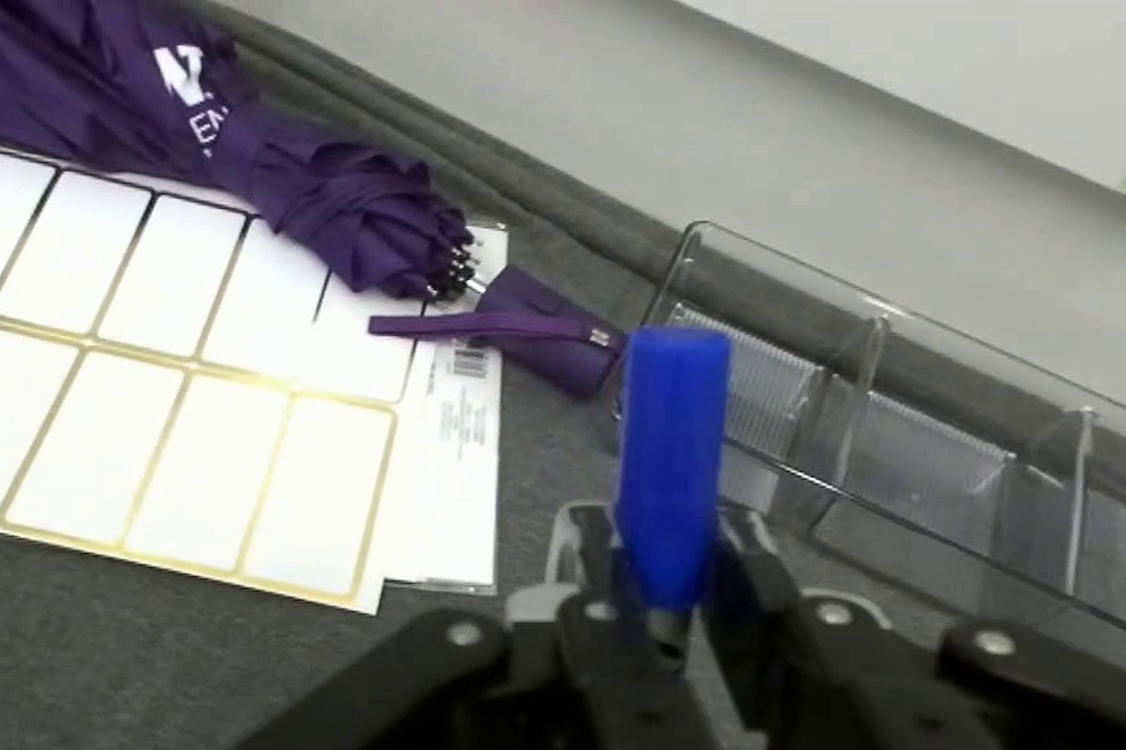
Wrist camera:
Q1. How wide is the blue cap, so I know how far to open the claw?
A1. 0.017 m

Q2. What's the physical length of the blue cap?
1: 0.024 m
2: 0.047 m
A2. 2

